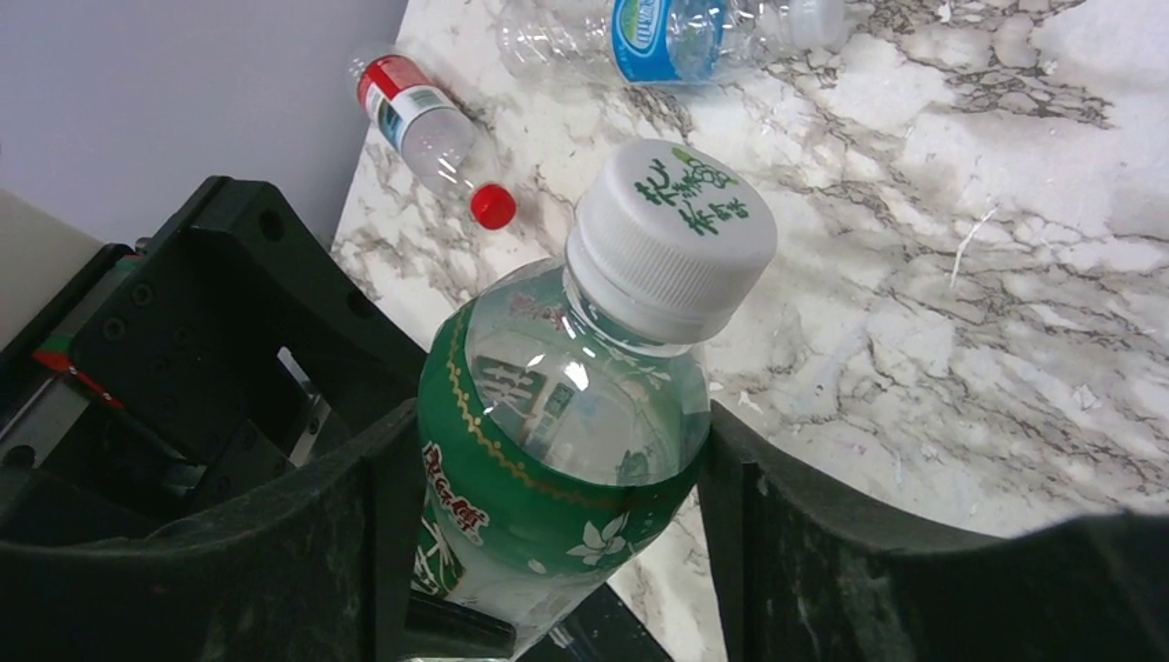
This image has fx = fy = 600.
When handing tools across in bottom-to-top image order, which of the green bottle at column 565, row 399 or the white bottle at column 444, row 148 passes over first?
the green bottle
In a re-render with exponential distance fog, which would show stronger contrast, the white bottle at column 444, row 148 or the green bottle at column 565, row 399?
the green bottle
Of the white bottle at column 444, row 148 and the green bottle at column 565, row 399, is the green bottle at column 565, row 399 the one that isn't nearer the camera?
no
